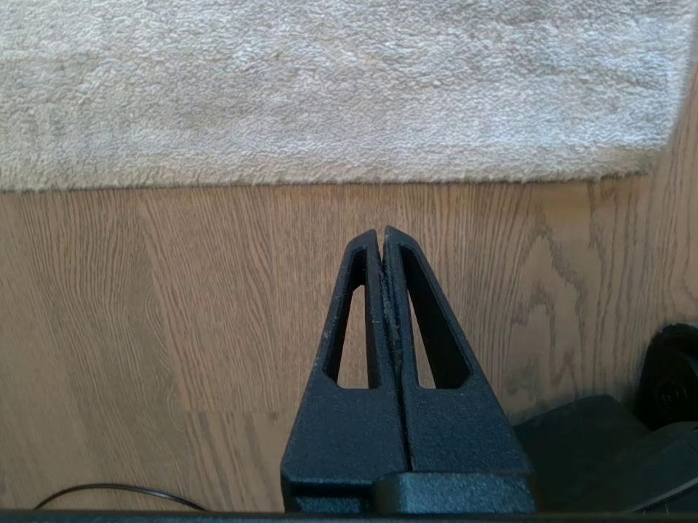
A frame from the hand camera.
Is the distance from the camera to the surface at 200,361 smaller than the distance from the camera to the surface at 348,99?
No.
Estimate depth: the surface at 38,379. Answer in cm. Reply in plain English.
Approximately 55.3 cm.
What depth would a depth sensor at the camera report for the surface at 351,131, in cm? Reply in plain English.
Depth: 42.0 cm.
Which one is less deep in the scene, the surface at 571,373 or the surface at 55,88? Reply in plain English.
I'd say the surface at 55,88.
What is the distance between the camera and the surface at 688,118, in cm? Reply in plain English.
Around 42.0 cm.
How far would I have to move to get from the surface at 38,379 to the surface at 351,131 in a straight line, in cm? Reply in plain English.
Roughly 47.1 cm.
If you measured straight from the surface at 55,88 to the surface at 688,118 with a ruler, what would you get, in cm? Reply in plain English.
Roughly 55.5 cm in a straight line.
